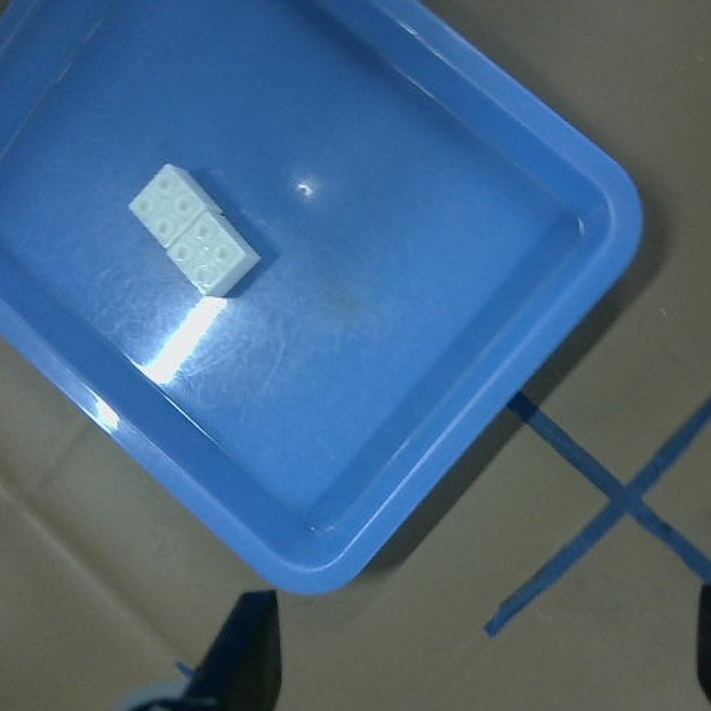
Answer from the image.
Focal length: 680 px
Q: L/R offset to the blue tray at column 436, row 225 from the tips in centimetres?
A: 1.2 to the left
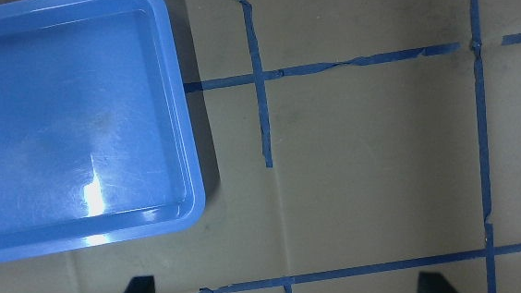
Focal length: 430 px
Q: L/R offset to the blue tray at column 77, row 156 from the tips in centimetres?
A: 20.9 to the left
